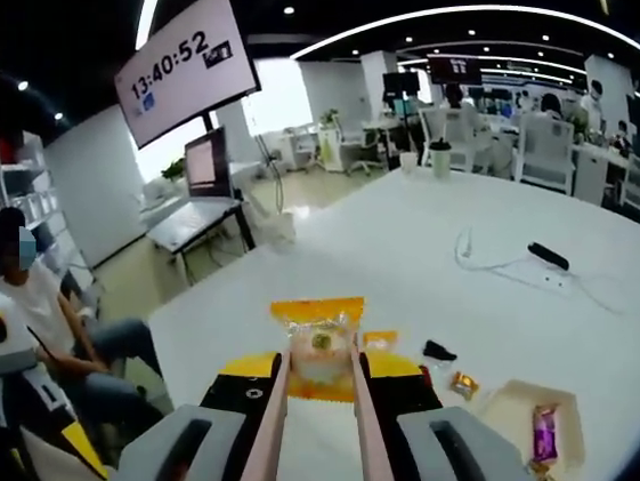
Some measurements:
Which would the camera see as farther away: the spot at (496, 129) or the white round desk at (430, 255)? Reply in plain English.
=> The spot at (496, 129), I'd say.
Need depth of the spot at (403, 50) from the camera. (in mm) Reply in plain English.
=> Its depth is about 4436 millimetres.
Need to know the nearer one: the spot at (435, 258) or the spot at (259, 264). Reply in plain English.
=> The spot at (435, 258), it seems.
Where along the depth axis is the spot at (267, 114), counting from the camera in mm? Reply in plain English.
=> Estimated at 4433 millimetres.
Looking at this photo, what's the depth of the spot at (342, 255) in mm? Reply in plain English.
=> Maybe 553 millimetres.
